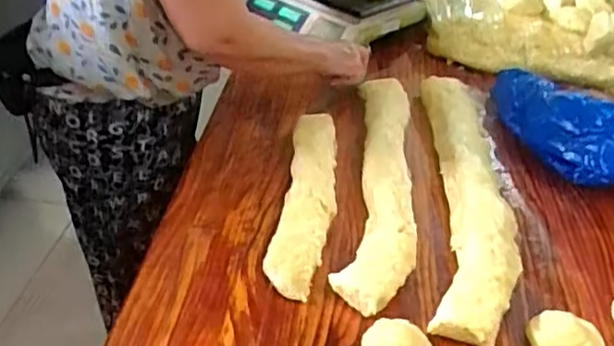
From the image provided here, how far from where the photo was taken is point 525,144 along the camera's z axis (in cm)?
116.2

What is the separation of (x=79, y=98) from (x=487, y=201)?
62.1 cm

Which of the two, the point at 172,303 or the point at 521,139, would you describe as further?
the point at 521,139

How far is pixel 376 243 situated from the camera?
85.3cm

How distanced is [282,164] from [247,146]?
0.086 metres

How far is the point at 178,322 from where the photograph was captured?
762mm

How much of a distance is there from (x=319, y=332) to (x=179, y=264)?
221 millimetres

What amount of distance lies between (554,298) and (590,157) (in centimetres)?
27.8

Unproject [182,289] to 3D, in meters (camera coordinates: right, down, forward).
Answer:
(-0.159, 0.148, 0.823)

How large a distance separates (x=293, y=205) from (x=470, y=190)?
0.267 metres

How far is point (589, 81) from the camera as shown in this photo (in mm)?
1355

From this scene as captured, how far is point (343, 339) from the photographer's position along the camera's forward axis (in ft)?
2.484

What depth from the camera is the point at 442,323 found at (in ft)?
2.498

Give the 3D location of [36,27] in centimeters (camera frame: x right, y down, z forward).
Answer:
(-43.2, -23.3, 103.0)

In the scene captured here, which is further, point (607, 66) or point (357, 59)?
point (607, 66)

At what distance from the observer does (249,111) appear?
4.041 feet

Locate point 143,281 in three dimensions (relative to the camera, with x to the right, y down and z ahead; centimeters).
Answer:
(-20.3, 13.5, 80.3)

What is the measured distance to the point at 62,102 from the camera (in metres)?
0.973

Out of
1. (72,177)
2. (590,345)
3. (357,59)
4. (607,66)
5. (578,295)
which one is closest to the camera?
(590,345)

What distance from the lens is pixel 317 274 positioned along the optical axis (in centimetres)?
81.4

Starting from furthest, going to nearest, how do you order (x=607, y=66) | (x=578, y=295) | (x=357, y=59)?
(x=607, y=66) > (x=357, y=59) > (x=578, y=295)

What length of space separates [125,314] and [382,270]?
0.315m
